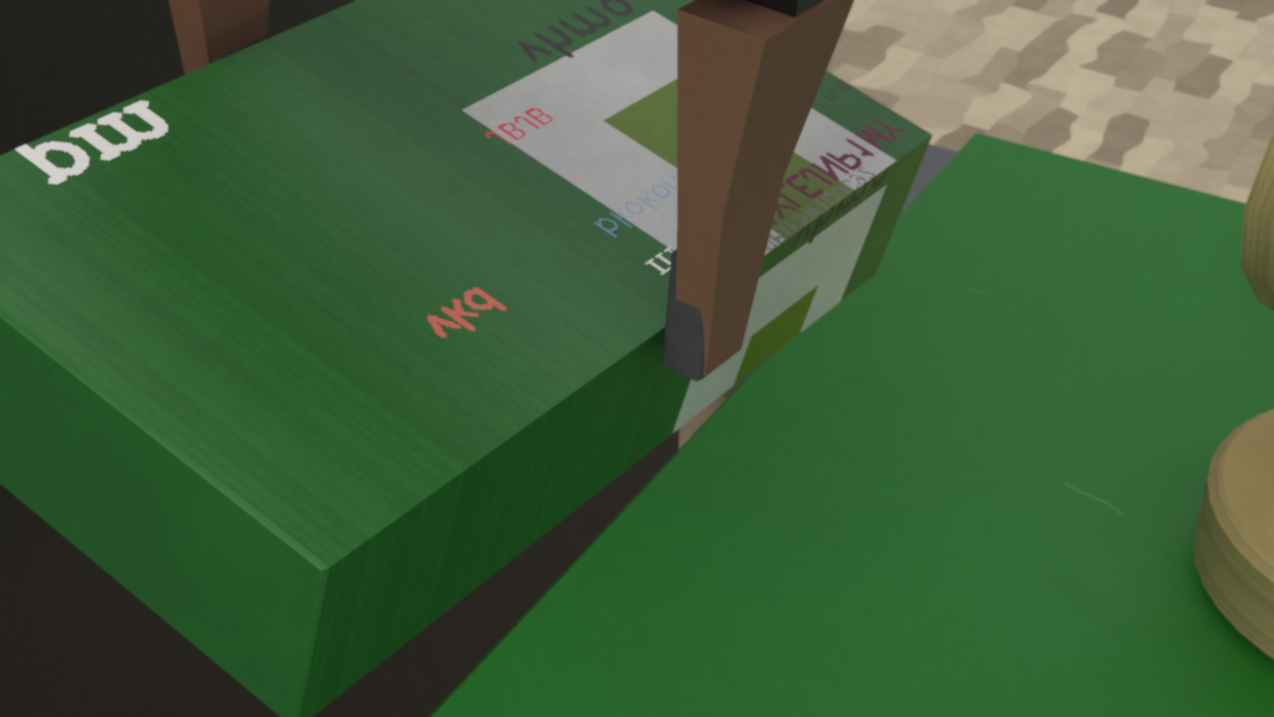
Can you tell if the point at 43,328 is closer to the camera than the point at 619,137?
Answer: yes
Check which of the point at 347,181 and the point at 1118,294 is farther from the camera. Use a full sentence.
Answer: Ranking the point at 347,181 and the point at 1118,294 by depth, the farther comes out as the point at 1118,294.
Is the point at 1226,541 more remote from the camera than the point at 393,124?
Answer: yes
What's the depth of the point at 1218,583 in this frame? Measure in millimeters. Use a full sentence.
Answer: The camera is separated from the point at 1218,583 by 654 millimetres.
